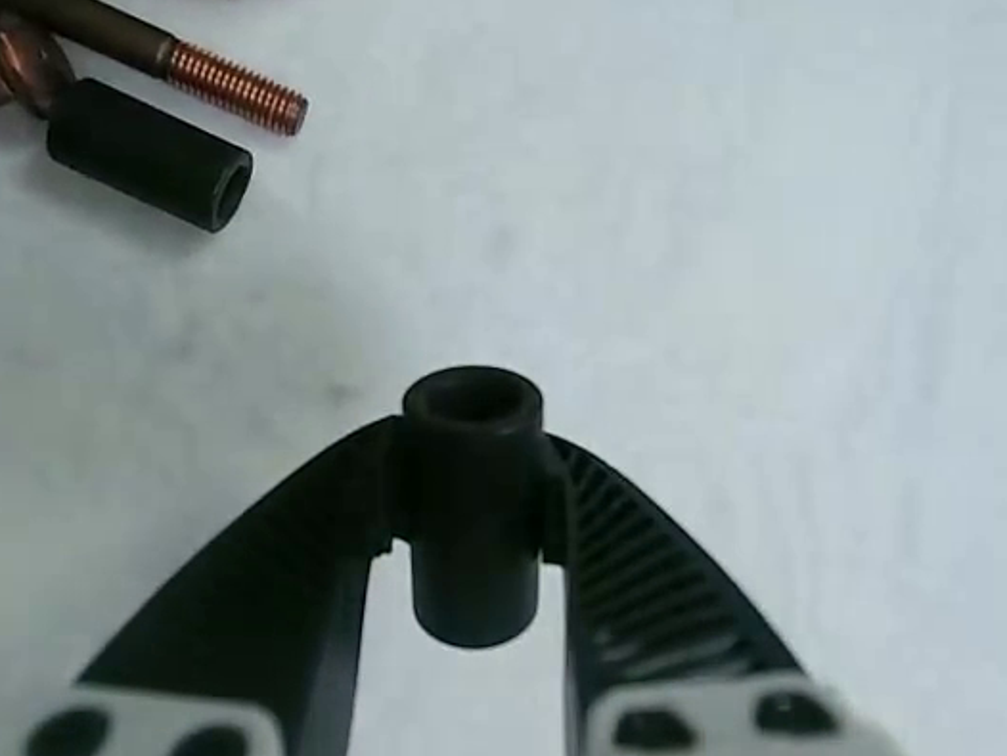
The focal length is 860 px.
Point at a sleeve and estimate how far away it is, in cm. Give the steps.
Position in the image: (471, 519)
Opposite edges: (476, 648), (482, 366)
Apparent size = √((482 - 476)² + (648 - 366)²) = 282 px
Physical size ≈ 4.0 cm
Depth = focal length · physical size / apparent size = 860 · 4.0 / 282 = 12.2 cm
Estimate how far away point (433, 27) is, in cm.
18.7
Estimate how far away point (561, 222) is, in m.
0.184
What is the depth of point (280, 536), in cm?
10.3
